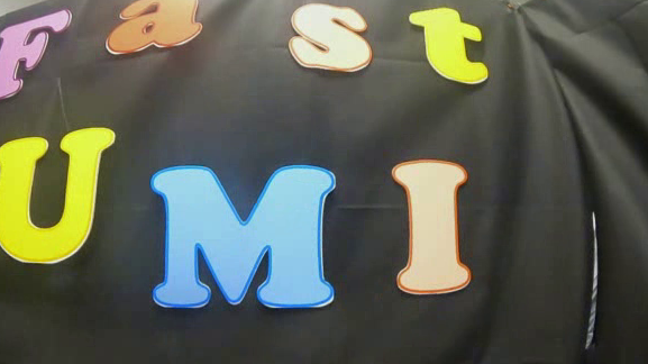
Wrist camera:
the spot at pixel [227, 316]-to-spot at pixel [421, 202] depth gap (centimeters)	9.2
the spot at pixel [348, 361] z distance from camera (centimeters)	58.1
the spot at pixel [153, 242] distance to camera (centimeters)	58.2
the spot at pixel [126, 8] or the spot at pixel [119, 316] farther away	spot at pixel [126, 8]
